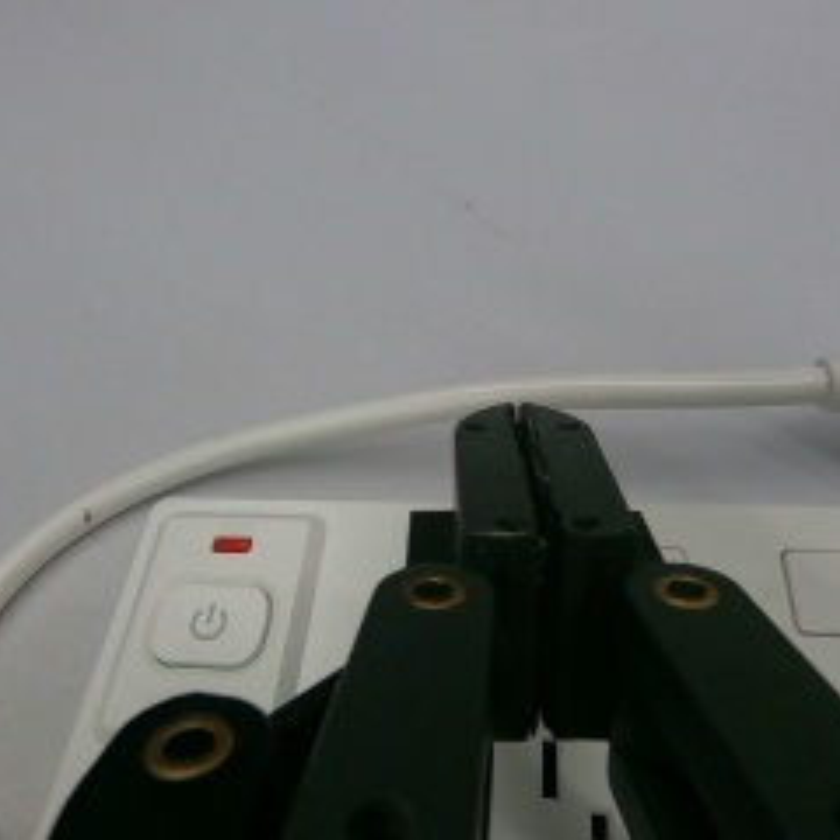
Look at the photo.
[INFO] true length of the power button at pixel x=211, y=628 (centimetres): 1.8
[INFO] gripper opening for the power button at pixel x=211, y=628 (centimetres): 1.3
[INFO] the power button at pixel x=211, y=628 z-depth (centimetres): 11.6
